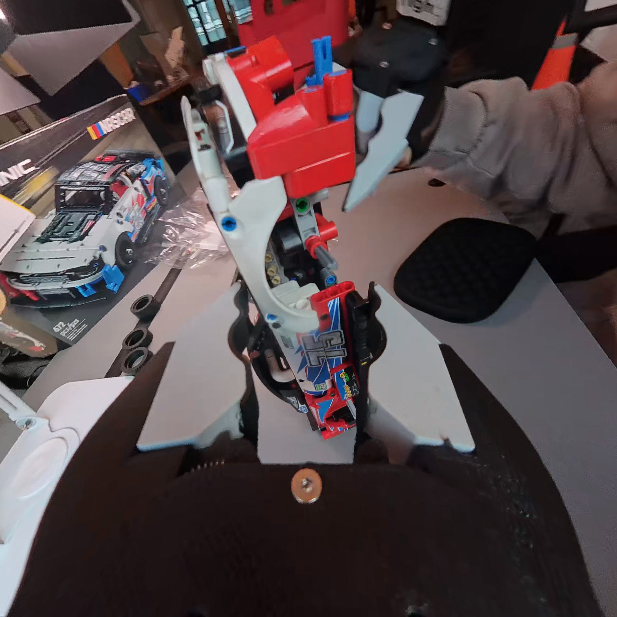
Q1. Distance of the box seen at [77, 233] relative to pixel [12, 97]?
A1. 216mm.

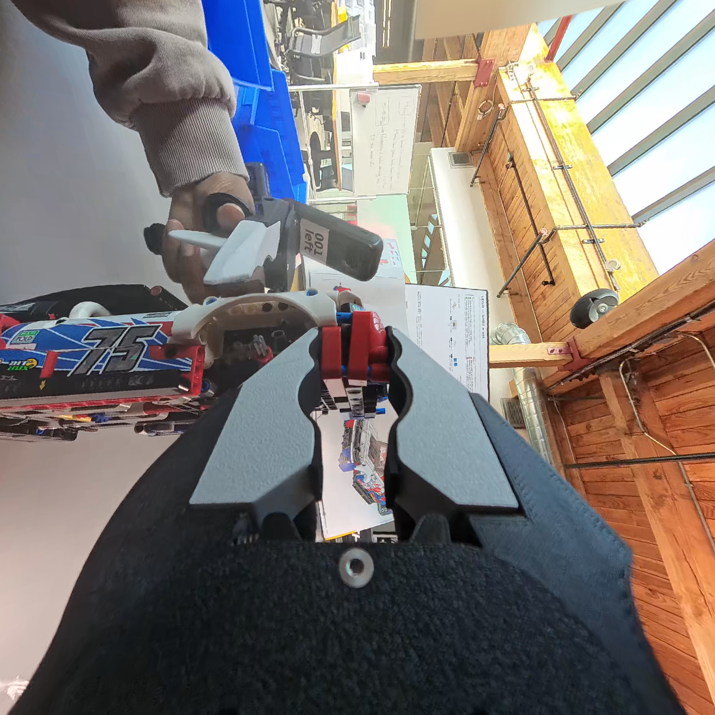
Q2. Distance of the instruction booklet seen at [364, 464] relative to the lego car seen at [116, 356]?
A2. 463mm.

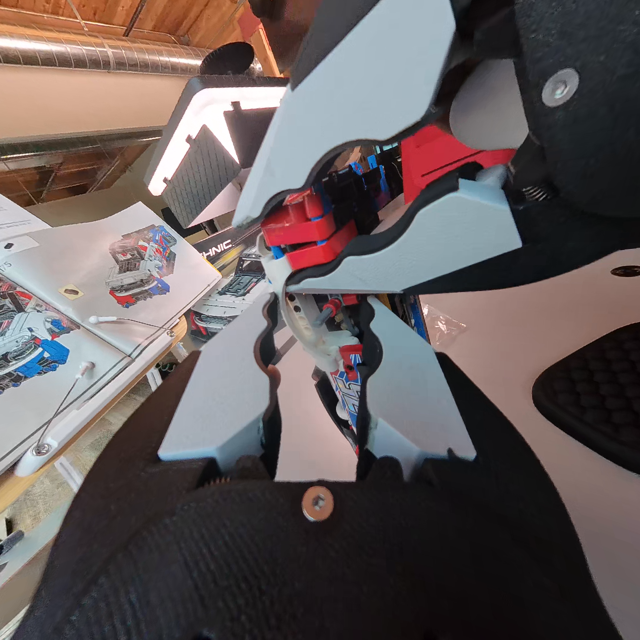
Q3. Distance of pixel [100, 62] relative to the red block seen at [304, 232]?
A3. 3867mm.

